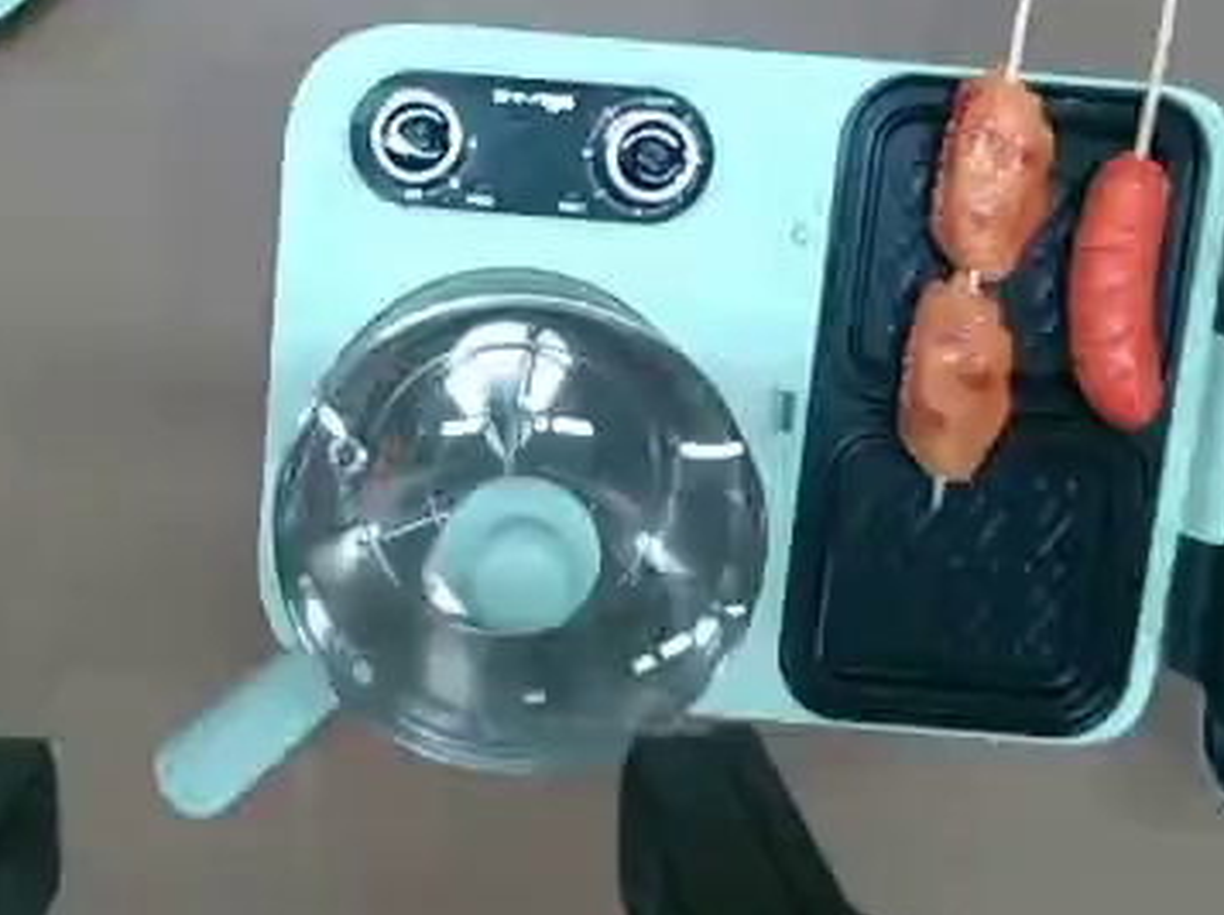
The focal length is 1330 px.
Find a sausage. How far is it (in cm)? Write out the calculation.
Position in the image: (1126, 203)
Edges: (1111, 422), (1120, 158)
Apparent size = √((1120 − 1111)² + (422 − 158)²) = 264 px
Real size ≈ 9.8 cm
Distance = focal length × real size ÷ apparent size = 1330 × 9.8 ÷ 264 = 49.4 cm
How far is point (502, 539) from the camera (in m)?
0.399
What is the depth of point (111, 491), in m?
0.576
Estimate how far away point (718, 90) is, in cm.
49.0
